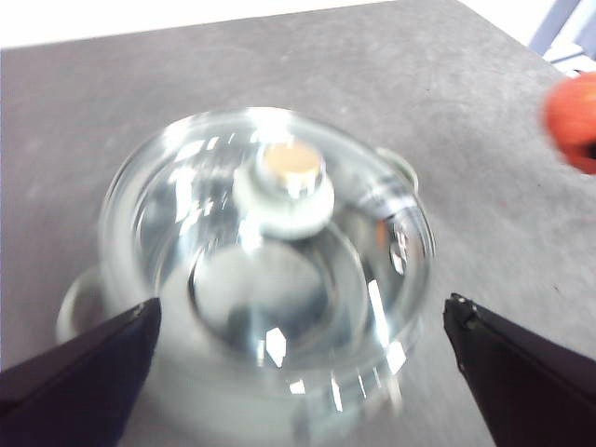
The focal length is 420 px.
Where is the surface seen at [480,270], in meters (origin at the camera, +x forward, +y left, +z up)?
(0.505, -0.210, -0.055)

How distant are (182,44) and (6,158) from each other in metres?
0.34

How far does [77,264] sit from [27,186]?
0.12 meters

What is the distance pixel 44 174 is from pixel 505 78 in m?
0.80

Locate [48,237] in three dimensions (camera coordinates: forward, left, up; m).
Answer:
(0.423, 0.255, -0.014)

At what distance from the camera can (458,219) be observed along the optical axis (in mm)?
554

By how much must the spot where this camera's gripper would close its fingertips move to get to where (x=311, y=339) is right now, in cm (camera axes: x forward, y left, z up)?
(26.4, -0.6, -8.1)

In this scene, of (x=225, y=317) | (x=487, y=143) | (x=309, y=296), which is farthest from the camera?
(x=487, y=143)

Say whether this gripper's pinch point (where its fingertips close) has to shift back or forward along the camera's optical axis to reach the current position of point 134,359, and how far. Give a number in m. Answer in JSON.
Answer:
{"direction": "back", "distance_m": 0.021}

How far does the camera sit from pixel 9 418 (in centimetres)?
7.2

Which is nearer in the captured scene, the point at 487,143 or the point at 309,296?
the point at 309,296

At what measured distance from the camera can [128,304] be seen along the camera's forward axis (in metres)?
0.26

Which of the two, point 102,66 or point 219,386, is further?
point 102,66

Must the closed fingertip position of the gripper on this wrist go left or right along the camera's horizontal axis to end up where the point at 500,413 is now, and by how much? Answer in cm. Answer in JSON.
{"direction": "right", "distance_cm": 4.8}

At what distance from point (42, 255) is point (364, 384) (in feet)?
1.07

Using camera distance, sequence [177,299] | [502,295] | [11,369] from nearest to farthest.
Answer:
[11,369]
[177,299]
[502,295]

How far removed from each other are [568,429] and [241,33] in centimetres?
78.4

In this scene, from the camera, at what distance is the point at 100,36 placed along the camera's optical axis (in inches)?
25.98

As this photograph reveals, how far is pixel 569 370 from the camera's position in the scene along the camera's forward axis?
0.280ft

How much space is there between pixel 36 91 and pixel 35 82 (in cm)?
2.2

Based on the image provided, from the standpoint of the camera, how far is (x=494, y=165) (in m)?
0.64

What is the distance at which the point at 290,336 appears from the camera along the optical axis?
39.4cm

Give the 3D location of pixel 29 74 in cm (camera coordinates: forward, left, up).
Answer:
(57.2, 37.2, 20.1)

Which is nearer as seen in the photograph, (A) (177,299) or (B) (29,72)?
(A) (177,299)

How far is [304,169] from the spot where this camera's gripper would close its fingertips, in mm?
157

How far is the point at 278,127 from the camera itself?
385mm

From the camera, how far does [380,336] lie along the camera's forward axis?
10.95 inches
